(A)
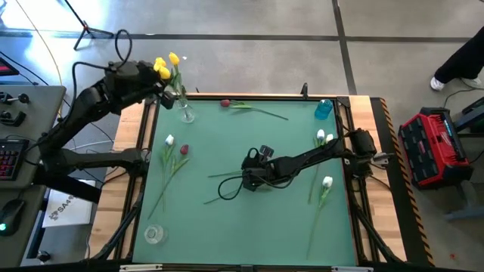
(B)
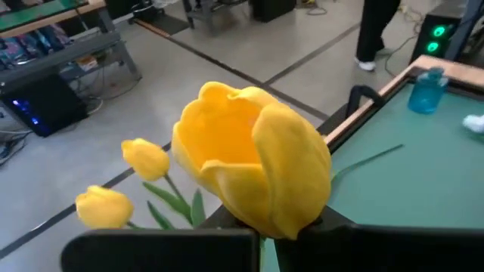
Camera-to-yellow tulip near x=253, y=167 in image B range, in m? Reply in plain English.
It's 0.07 m away.
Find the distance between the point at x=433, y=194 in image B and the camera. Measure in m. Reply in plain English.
0.47 m.
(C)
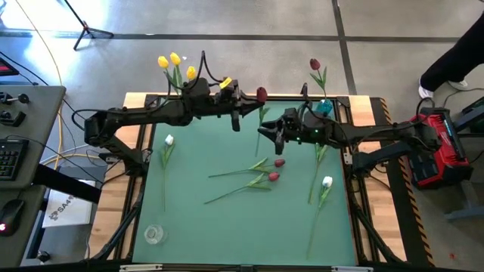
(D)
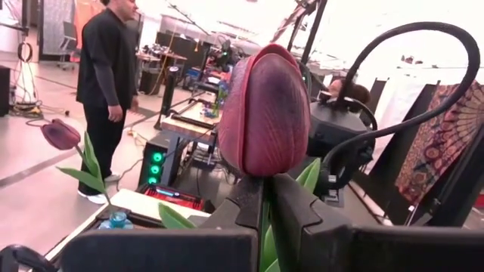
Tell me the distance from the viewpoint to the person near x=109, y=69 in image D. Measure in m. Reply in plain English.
1.57 m.
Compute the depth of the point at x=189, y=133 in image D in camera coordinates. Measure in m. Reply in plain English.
1.56 m from the camera.
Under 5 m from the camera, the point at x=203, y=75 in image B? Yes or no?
yes
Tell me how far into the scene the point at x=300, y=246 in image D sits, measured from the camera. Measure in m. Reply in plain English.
0.06 m or so.
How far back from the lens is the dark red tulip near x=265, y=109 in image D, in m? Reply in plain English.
The depth is 0.09 m.
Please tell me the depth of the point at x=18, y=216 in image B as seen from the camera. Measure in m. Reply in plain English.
It's about 1.70 m away.
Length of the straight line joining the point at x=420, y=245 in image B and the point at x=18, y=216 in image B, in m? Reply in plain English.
Roughly 2.38 m in a straight line.
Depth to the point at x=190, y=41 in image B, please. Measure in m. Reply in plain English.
Approximately 3.35 m.
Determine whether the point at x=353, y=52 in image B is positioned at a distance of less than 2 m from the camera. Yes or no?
no
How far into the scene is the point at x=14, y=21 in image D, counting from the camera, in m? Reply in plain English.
I'd estimate 3.16 m.
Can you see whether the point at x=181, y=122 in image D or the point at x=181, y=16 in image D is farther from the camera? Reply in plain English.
The point at x=181, y=16 in image D.
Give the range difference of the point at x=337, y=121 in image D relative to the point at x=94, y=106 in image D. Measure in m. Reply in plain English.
I'd say -1.42 m.
